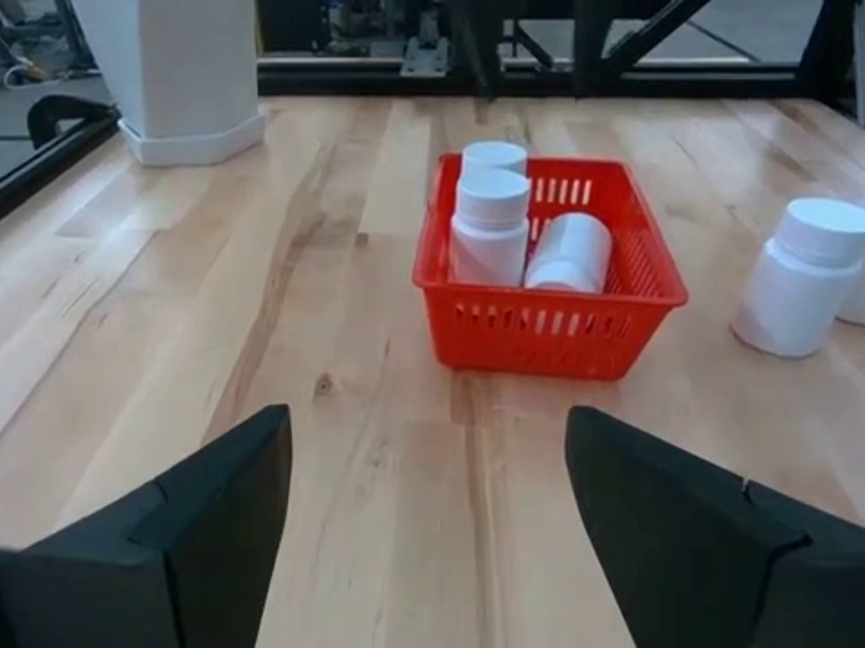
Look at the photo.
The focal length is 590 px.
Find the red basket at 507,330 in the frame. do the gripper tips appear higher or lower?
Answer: Lower
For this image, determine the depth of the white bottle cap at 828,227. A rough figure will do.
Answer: 10 inches
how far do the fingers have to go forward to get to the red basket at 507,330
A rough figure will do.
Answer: 6 inches
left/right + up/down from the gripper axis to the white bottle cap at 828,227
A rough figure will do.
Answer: Right: 7 inches, up: 0 inches
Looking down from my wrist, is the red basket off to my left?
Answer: No
